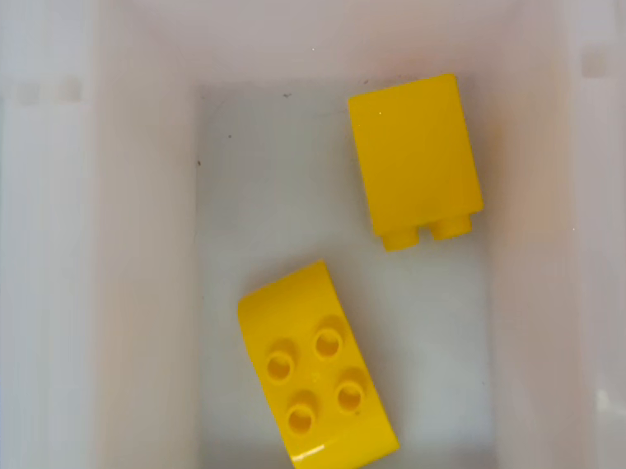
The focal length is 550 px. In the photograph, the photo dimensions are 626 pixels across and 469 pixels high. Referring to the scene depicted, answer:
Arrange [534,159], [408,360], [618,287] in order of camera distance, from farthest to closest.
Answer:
[408,360] → [534,159] → [618,287]

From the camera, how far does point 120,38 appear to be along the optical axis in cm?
13.5

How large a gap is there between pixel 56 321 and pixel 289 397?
0.247ft

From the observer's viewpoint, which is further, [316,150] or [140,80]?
[316,150]

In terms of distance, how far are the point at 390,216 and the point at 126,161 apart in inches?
2.85

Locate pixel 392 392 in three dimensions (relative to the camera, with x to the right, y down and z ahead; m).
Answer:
(0.027, 0.050, 0.187)

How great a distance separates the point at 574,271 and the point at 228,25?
10.3 centimetres

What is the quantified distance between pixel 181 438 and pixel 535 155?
128mm

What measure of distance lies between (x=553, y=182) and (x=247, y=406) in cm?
12.3

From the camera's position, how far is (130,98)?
143mm

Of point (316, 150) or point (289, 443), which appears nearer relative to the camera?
point (289, 443)

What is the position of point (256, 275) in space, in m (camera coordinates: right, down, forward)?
(-0.019, 0.013, 0.193)

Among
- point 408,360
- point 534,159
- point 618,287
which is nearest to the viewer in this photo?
point 618,287

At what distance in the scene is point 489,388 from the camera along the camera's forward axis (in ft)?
0.605

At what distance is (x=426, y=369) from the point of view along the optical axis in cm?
18.6

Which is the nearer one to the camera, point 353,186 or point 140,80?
point 140,80

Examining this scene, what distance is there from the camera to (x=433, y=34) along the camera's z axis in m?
0.156

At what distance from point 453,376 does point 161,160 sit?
0.114 m

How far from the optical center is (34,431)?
0.117m

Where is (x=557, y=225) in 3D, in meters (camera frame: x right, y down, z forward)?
(0.053, -0.002, 0.120)

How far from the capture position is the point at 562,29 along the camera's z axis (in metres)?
0.114

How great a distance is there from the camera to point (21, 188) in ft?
0.397

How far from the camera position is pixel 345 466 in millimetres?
171
